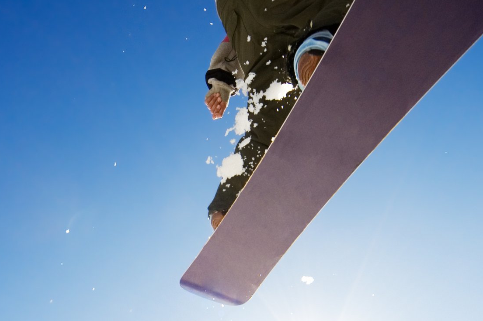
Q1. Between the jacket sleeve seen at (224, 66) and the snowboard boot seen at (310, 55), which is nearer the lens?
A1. The snowboard boot.

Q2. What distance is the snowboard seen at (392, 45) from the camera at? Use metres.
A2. 1.2 metres.

